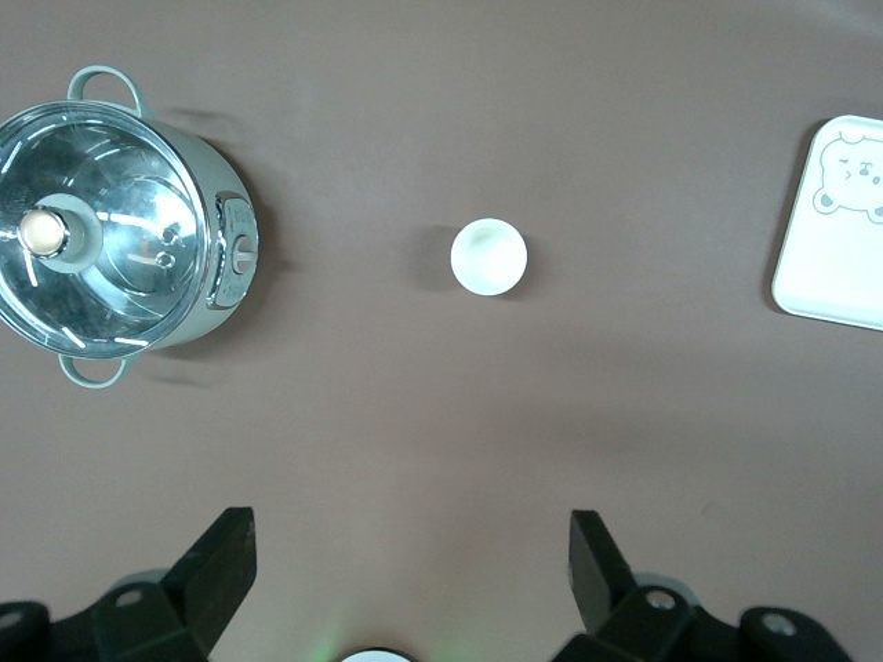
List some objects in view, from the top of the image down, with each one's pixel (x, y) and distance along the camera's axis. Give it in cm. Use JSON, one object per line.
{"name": "white round object", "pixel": [42, 232], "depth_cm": 44.9}
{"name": "electric pot", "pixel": [124, 235], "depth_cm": 58.1}
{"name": "white round object", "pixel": [489, 255], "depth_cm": 54.8}
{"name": "white tray", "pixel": [829, 268], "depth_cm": 60.3}

